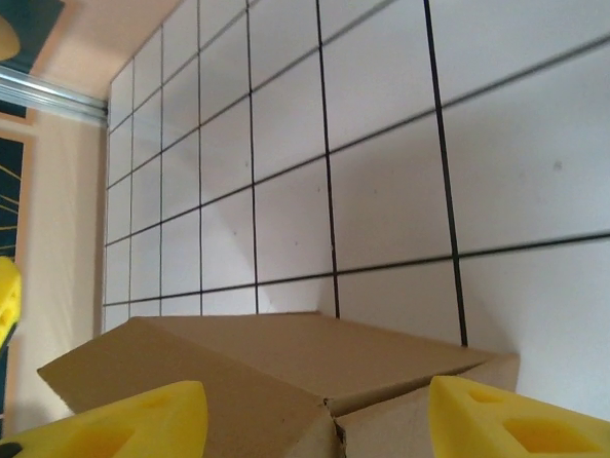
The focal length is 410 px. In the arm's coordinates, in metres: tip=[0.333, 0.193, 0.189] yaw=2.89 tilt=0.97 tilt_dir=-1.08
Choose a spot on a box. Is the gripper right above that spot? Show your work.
Box: at (317, 397)
Spot straight below the gripper: (547, 354)
Offset right in the picture ≈ -0.023 m
Offset up in the picture ≈ -0.005 m
Picture right, in the arm's axes = (cos(yaw), sin(yaw)) = (cos(2.89), sin(2.89)) = (-0.969, 0.249)
Picture up, in the arm's axes = (-sin(yaw), cos(yaw)) = (-0.249, -0.969)
Move = offset right × picture right + offset up × picture up = -0.023 × (-0.969, 0.249) + (-0.005) × (-0.249, -0.969) = (0.024, -0.001) m
Goal = tip + move = (0.333, 0.193) + (0.024, -0.001) = (0.357, 0.192) m
Length of the move = √(0.024² + (-0.001)²) = 0.024 m
Lined up (within 0.02 m)? 0.024 ≥ 0.02, so no
